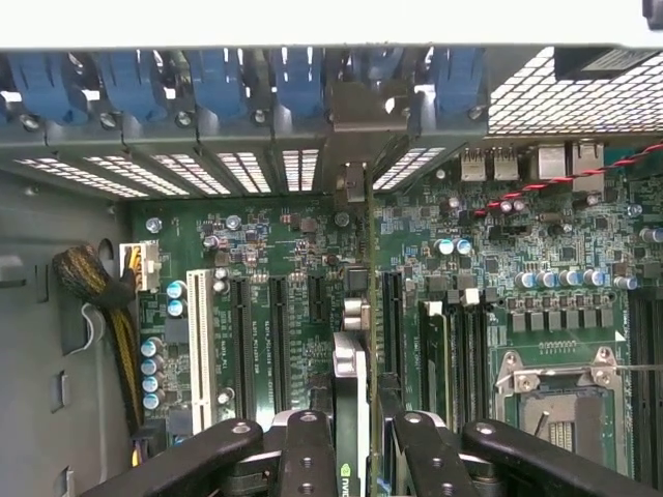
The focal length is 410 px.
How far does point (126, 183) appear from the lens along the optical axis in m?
0.169

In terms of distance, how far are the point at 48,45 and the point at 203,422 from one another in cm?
18.5

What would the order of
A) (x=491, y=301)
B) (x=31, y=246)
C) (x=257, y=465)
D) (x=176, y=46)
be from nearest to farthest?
1. (x=176, y=46)
2. (x=257, y=465)
3. (x=31, y=246)
4. (x=491, y=301)

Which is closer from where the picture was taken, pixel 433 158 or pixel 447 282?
pixel 433 158

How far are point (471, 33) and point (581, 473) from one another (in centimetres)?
8.8

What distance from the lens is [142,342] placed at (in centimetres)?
21.4

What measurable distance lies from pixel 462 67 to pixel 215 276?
0.156 m

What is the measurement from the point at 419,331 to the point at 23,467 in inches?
7.03

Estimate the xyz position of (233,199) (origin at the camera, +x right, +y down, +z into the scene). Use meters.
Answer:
(-0.052, -0.029, 0.219)

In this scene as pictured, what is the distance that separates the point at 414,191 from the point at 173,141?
0.145m

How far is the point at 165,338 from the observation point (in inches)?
8.33

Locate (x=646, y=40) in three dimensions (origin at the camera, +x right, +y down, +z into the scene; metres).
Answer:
(0.061, -0.041, 0.078)

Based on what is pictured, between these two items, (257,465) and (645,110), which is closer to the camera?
(257,465)

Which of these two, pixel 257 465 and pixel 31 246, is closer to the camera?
pixel 257 465

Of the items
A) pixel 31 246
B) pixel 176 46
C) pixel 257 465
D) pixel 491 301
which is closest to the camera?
pixel 176 46

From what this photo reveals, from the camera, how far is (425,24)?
7.4 centimetres

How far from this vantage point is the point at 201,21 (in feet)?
0.232

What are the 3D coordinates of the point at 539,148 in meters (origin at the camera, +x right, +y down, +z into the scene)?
(0.104, -0.053, 0.202)

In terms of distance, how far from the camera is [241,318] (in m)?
0.217

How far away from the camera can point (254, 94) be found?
0.107 metres

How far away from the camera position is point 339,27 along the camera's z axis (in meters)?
0.072

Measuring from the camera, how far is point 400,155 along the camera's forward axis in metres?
0.137

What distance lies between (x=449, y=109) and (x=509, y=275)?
14.6 centimetres
